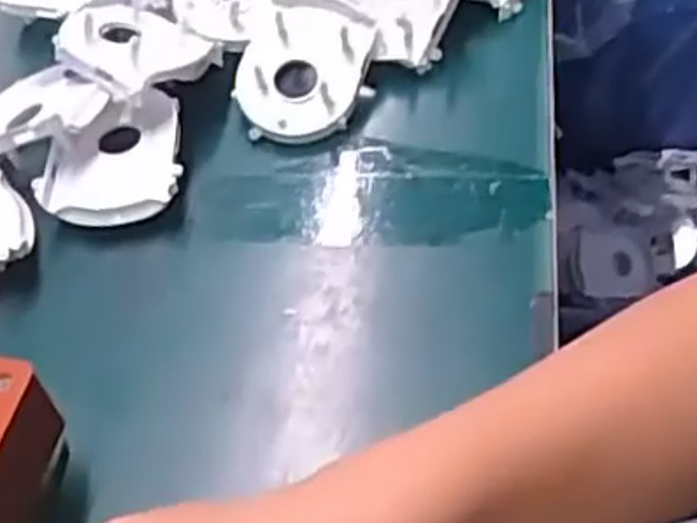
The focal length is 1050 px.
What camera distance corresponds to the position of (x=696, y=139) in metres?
0.957

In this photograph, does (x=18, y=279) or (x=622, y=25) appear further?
(x=622, y=25)

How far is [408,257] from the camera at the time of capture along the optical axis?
0.498 metres

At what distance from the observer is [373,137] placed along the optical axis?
542 millimetres

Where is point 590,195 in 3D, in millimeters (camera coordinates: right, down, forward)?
(216, -60, 955)

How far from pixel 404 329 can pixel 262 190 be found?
11.0 centimetres

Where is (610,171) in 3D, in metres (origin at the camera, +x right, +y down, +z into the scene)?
(0.237, -0.083, 0.968)

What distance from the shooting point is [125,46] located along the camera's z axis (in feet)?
1.773

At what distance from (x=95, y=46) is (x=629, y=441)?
13.66 inches

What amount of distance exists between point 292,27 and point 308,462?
0.235 meters

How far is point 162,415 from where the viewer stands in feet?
1.505

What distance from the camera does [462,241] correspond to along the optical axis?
50.3cm

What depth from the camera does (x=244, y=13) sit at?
57.4cm

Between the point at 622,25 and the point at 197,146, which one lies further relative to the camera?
the point at 622,25

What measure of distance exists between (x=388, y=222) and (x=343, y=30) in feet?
0.353

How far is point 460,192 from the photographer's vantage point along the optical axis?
0.516 m

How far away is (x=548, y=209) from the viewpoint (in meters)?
0.507

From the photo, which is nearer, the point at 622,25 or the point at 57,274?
the point at 57,274

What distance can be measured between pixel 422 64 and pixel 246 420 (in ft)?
0.718

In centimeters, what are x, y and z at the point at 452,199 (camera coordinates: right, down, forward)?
(5.0, -3.1, 51.5)
